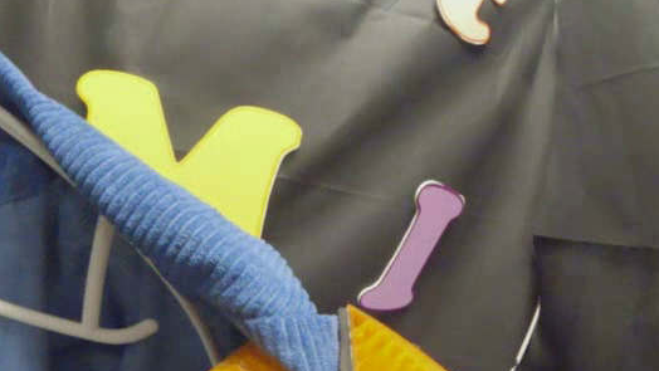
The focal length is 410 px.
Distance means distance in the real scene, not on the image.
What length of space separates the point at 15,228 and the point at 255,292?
0.139 meters

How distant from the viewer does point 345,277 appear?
65.3cm

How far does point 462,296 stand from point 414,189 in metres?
0.276

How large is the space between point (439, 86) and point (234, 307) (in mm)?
691

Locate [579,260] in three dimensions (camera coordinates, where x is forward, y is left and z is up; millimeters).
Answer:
(688, -497, -181)

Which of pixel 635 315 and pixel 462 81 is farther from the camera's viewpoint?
pixel 462 81

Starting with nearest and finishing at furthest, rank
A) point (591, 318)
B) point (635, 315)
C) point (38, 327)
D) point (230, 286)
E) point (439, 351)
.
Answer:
point (230, 286) < point (38, 327) < point (635, 315) < point (591, 318) < point (439, 351)

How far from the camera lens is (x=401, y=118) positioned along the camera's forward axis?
0.683m

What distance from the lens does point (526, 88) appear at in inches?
32.16

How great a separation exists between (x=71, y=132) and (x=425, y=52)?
2.227 feet

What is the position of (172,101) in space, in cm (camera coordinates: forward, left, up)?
(53.4, 22.4, 13.3)

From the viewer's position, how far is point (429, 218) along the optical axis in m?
0.712

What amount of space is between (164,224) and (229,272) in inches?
1.10

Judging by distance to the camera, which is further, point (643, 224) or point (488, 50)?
point (488, 50)

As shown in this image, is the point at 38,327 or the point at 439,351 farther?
the point at 439,351

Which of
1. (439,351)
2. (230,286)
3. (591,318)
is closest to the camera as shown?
(230,286)

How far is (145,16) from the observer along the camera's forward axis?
509 millimetres

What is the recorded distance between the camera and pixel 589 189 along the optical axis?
702 millimetres

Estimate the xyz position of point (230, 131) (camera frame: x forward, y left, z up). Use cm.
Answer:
(56.5, 14.2, 8.7)

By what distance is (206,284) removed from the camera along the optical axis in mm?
122

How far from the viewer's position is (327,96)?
0.623 metres

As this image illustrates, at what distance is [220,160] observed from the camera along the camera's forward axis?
56.1 cm

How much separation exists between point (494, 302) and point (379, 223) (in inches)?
14.25
